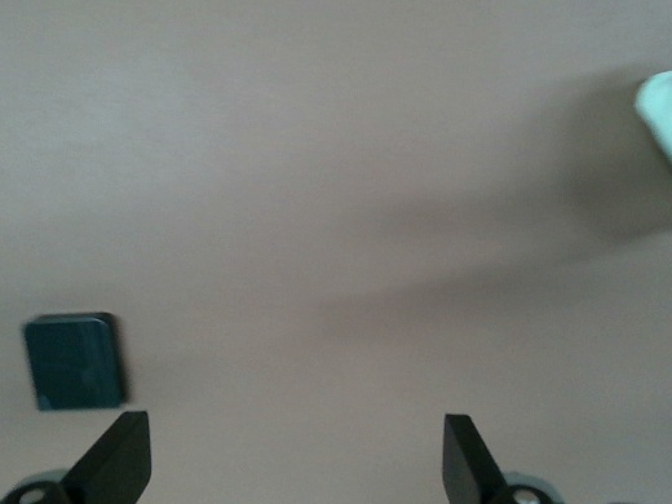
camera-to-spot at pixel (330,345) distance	42.8 centimeters
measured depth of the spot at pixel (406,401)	43.8 centimeters
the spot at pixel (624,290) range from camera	41.4 centimeters
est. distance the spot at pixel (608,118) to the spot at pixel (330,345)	28.7 centimeters
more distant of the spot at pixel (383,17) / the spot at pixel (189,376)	the spot at pixel (189,376)
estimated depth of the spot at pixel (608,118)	38.5 centimeters
